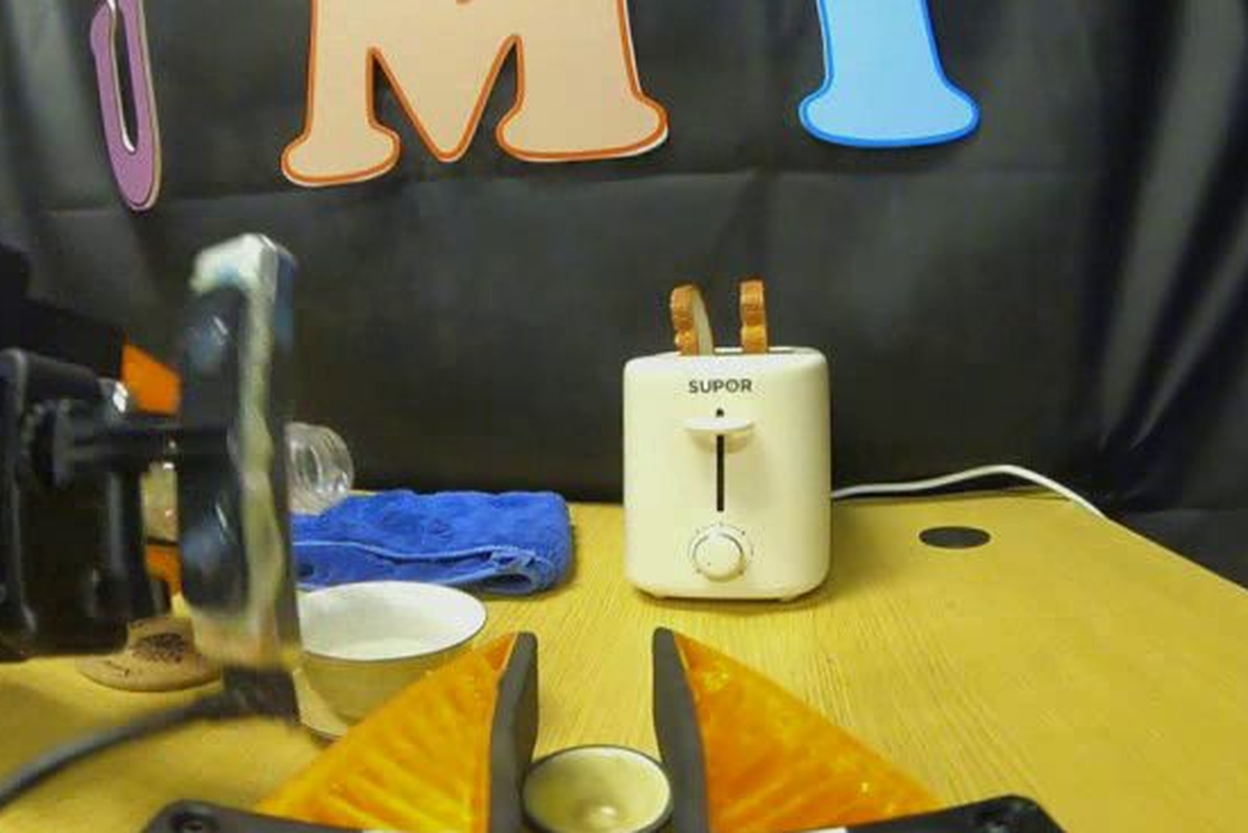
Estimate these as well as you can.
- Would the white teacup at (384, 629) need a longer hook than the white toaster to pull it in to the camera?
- No
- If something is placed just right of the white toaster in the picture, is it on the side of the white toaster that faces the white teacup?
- No
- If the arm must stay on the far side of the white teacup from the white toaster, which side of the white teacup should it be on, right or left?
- Left
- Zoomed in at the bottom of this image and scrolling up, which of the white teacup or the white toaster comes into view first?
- The white teacup
